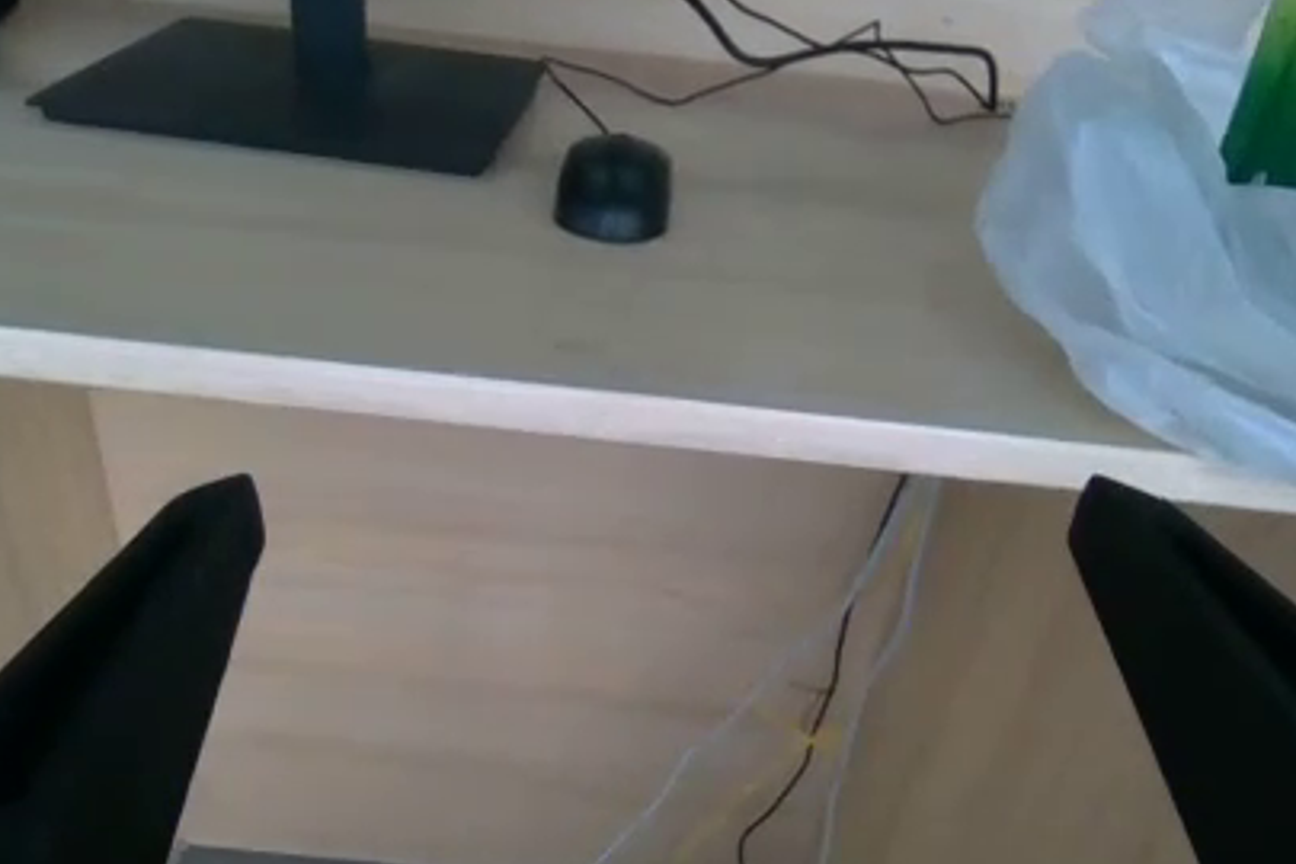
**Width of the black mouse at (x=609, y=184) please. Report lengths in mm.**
46

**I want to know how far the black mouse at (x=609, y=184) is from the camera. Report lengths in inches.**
16.6

